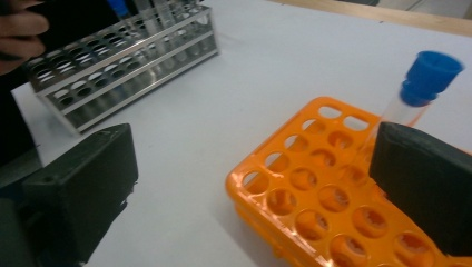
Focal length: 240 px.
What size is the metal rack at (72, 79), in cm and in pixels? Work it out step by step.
Physical size: about 23.9 cm
Opposite edges: (42, 102), (213, 28)
Apparent size = sqrt((213 - 42)^2 + (102 - 28)^2) = 186 px
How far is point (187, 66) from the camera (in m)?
0.36
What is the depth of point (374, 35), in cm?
36.1
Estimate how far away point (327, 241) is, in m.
0.13
